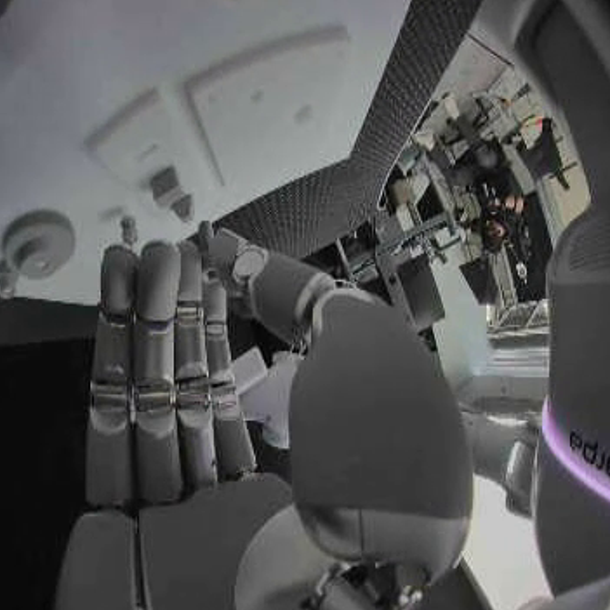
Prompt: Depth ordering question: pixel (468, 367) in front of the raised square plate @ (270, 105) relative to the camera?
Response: No.

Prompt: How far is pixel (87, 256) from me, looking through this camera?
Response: 16 cm.

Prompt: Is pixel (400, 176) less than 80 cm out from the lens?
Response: No.

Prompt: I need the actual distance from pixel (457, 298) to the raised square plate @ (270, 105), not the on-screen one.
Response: 377 cm.

